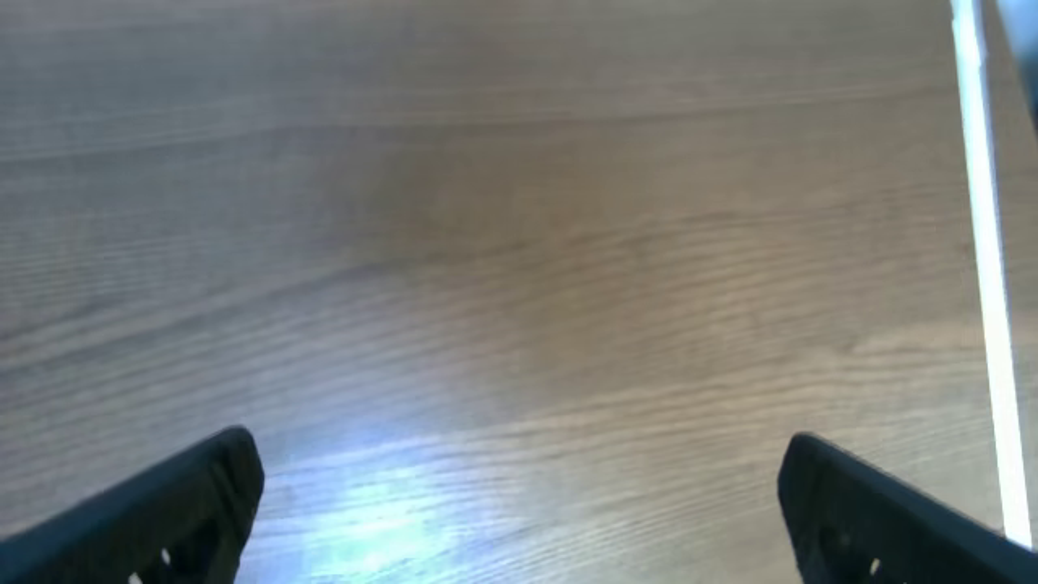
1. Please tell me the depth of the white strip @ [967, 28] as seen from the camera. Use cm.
~49.1 centimetres
